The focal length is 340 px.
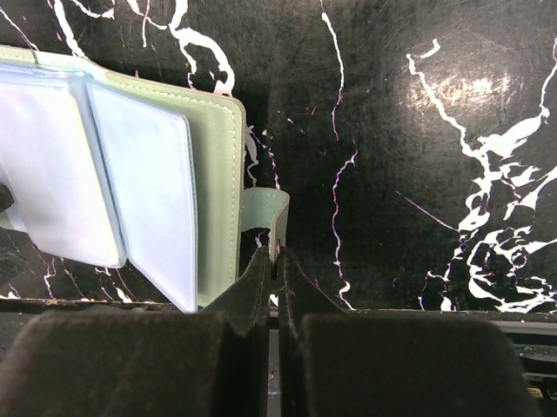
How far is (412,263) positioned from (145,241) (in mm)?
126

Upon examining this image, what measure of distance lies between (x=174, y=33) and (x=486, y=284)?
0.557ft

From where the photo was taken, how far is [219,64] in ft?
0.42

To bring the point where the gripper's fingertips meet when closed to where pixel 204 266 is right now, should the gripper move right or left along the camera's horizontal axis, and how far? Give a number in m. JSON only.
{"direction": "left", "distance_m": 0.033}

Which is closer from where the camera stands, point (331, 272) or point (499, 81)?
point (499, 81)

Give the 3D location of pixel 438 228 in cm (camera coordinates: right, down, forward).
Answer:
(6.8, 0.7, 14.5)

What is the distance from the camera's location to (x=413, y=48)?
0.11 meters

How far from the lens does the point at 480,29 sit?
106 mm

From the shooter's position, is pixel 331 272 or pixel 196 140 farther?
pixel 331 272

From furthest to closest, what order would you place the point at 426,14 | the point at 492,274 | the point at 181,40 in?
the point at 492,274, the point at 181,40, the point at 426,14

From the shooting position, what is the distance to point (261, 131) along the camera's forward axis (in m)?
0.14

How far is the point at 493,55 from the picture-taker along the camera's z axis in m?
0.11

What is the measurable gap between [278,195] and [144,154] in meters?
0.06

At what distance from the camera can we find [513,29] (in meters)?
0.10

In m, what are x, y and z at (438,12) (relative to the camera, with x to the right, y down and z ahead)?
(0.050, -0.063, 0.106)

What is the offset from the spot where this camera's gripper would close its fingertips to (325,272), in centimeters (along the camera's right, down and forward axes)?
(2.5, 1.1, 2.2)

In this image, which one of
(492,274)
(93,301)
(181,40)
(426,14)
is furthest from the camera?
(93,301)

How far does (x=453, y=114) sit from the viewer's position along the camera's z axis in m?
0.12

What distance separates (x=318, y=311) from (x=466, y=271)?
4.08 inches

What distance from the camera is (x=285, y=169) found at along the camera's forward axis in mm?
146

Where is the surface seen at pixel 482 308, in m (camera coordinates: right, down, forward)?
(0.098, 0.047, 0.162)

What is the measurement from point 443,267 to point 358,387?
0.470 ft

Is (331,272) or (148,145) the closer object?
(148,145)

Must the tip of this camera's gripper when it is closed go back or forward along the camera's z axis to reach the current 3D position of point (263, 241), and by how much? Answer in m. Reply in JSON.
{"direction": "forward", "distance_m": 0.020}

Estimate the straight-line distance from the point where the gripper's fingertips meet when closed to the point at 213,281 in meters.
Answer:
0.03

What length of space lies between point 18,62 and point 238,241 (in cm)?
12.0

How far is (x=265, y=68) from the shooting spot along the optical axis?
12.6cm
